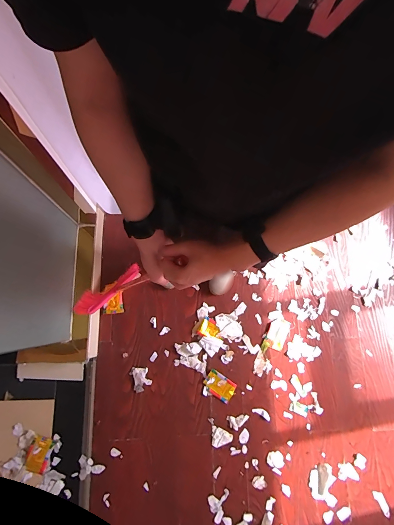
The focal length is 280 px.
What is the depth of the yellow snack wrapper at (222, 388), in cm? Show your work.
Endpoints: (206, 377), (233, 396)
Actual size ≈ 14.9 cm
Size in pixels = sqrt((233 - 206)^2 + (396 - 377)^2) = 33 px
Depth = focal length * actual size / size in pixels = 280 * 14.9 / 33 = 126.4 cm
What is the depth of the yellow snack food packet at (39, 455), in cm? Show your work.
Endpoints: (43, 436), (34, 473)
Actual size ≈ 15.9 cm
Size in pixels = sqrt((43 - 34)^2 + (473 - 436)^2) = 38 px
Depth = focal length * actual size / size in pixels = 280 * 15.9 / 38 = 117.2 cm
